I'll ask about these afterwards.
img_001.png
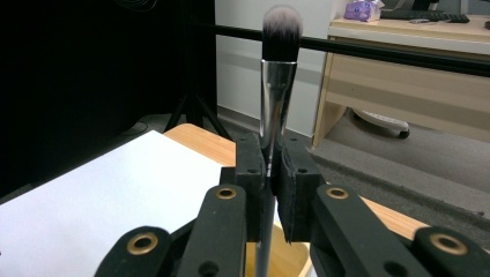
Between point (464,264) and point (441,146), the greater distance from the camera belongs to point (441,146).
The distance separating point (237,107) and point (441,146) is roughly 4.5 feet.
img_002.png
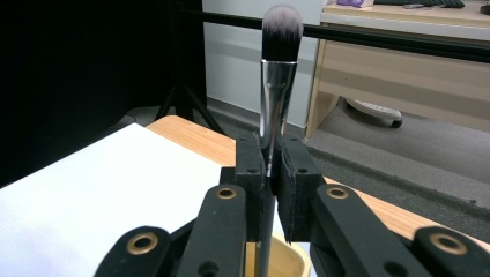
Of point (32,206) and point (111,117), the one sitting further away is point (111,117).
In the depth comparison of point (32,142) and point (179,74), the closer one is point (32,142).
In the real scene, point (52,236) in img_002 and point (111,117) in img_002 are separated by 3.3 feet, point to point.
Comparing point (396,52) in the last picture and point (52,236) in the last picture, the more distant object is point (396,52) in the last picture.
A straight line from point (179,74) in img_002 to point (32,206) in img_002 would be 3.7 feet long.
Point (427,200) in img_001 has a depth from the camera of 4.0 feet.
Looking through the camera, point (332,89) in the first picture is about 4.5 feet away.
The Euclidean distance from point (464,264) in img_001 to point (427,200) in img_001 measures 4.9 feet.
